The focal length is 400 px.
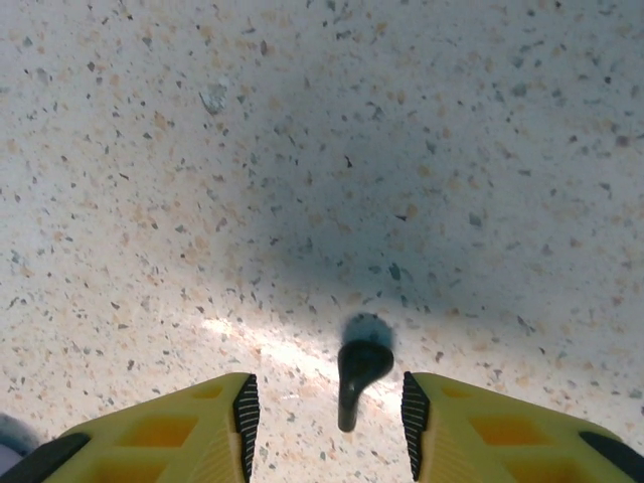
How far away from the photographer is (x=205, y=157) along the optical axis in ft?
0.39

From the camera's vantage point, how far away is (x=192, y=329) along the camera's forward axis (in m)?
0.13

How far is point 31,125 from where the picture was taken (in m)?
0.12

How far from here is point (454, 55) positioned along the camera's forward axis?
0.10 meters

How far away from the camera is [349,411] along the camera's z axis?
12.1 centimetres

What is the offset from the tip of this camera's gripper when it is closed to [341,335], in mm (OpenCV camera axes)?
(4, -7, 29)

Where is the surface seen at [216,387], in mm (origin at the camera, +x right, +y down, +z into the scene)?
(-22, 29, 81)

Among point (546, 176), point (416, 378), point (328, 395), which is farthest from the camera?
point (328, 395)

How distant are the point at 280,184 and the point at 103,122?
0.06 meters

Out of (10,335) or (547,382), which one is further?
(10,335)

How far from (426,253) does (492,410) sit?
0.169ft

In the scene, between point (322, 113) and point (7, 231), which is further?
point (7, 231)

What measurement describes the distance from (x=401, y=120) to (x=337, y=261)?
0.143ft

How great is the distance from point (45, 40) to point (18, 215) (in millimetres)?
57

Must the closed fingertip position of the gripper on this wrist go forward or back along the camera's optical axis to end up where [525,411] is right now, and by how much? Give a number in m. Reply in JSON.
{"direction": "back", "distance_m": 0.024}

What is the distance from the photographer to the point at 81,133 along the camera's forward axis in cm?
12.2

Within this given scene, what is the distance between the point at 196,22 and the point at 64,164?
62mm

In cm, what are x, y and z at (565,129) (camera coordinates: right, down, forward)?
(6.3, -3.0, 10.1)

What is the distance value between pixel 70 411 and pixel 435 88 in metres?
0.17

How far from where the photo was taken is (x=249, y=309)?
0.12m

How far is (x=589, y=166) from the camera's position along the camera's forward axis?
10.2cm

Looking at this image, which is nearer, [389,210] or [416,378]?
[416,378]

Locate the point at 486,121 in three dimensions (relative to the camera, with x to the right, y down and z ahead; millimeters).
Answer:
(43, -33, 104)

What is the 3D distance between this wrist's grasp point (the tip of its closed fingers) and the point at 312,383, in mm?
36

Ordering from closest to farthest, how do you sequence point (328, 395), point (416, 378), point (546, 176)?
point (416, 378)
point (546, 176)
point (328, 395)

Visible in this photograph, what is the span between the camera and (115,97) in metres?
0.12

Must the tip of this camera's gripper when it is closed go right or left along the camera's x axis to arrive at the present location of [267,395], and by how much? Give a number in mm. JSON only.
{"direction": "left", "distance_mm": 20}
